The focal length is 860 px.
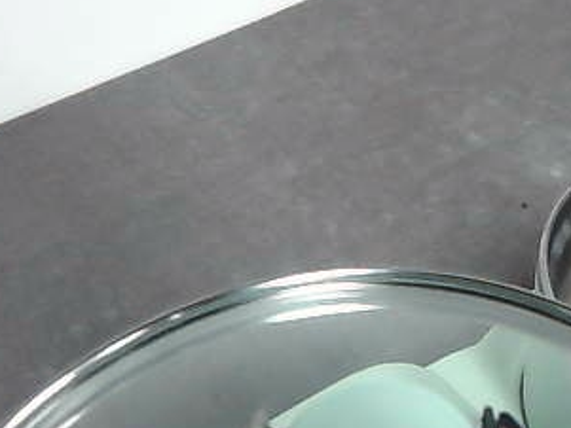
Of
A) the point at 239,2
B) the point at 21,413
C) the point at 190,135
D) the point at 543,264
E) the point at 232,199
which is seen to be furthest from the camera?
the point at 239,2

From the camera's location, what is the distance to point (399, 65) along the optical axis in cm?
64.2

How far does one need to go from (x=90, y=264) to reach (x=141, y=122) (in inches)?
5.29

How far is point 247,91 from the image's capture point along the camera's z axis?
64.0cm

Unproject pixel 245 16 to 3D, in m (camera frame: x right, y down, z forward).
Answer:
(-0.031, -0.157, 0.699)

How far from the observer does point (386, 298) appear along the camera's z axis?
0.607 ft

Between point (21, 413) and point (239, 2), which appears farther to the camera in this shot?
point (239, 2)

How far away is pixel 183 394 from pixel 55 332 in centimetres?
34.5

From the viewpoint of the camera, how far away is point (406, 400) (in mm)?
117

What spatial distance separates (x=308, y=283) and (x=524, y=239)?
1.152 feet

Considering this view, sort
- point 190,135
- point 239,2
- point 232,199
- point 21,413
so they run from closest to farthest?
point 21,413, point 232,199, point 190,135, point 239,2

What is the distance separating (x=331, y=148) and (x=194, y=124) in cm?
10.3

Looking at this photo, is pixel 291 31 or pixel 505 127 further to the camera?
pixel 291 31

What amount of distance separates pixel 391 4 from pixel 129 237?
301mm

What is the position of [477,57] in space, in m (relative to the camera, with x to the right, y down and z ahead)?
(0.144, -0.118, 0.640)

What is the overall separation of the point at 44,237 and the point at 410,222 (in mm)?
228

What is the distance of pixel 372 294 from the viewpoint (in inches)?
7.29

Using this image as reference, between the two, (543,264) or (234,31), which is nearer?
(543,264)

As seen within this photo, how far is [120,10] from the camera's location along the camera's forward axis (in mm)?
640

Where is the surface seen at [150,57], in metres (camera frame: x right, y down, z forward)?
(-0.101, -0.119, 0.675)

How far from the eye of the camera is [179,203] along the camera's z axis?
56.6 cm

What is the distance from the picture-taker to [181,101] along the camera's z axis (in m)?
0.643

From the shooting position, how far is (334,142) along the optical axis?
58.8cm
